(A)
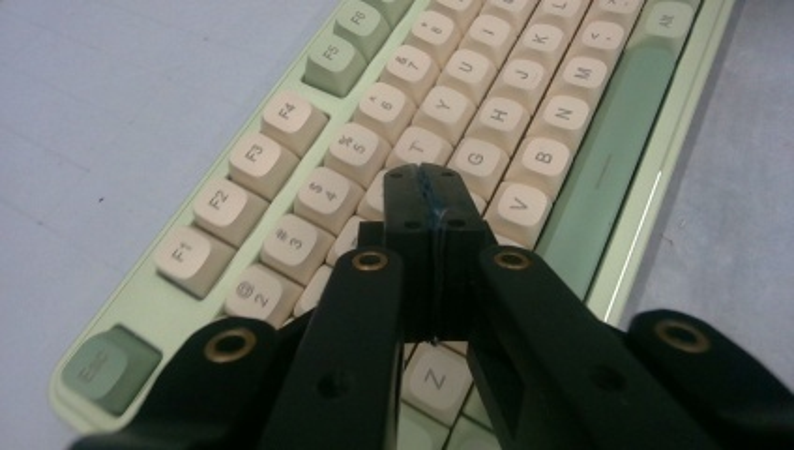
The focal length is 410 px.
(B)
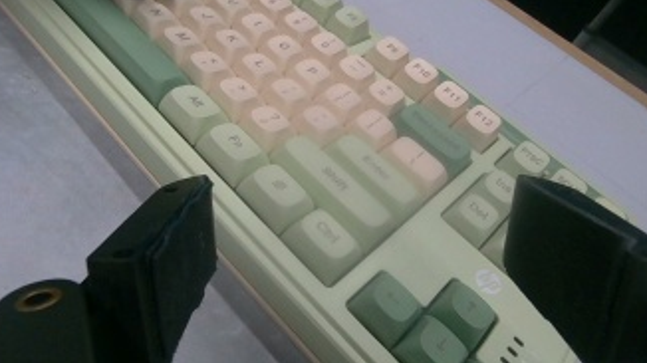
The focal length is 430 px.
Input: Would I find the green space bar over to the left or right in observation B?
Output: left
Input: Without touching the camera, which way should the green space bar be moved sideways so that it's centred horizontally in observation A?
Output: left
